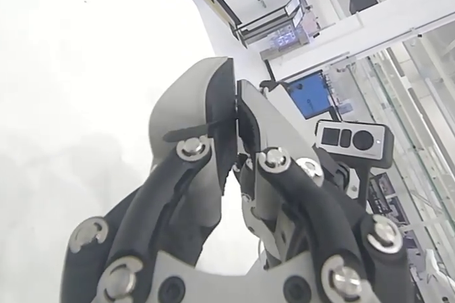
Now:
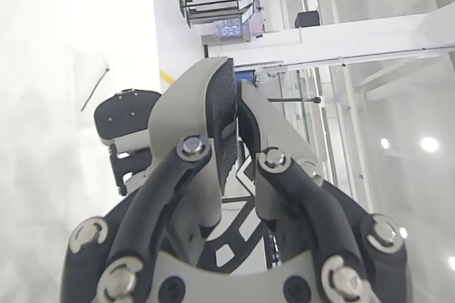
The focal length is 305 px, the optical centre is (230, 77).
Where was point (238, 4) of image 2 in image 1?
[286, 11]
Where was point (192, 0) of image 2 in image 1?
[241, 22]
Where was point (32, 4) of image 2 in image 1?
[103, 59]
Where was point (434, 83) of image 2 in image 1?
out of view
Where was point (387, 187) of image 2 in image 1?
out of view
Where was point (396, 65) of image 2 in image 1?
out of view
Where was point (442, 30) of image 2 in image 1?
out of view
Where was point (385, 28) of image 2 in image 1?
out of view
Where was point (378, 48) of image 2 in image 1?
out of view
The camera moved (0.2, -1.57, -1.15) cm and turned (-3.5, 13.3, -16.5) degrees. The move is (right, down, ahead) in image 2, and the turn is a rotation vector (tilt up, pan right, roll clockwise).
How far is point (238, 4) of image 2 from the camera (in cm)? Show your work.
Same point in image 1: (286, 11)
Lens distortion: small
Without the rotation = (286, 11) rotated by (3.5, -13.3, 16.5) degrees = (235, 2)
Disparity in x = 235 - 238 = -3 px, too small to triangulate
Depth ≈ 383.7 cm
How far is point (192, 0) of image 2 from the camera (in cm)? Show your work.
Same point in image 1: (241, 22)
Lens distortion: small
Without the rotation = (241, 22) rotated by (3.5, -13.3, 16.5) degrees = (189, -3)
Disparity in x = 189 - 192 = -3 px, too small to triangulate
Depth ≈ 406.4 cm
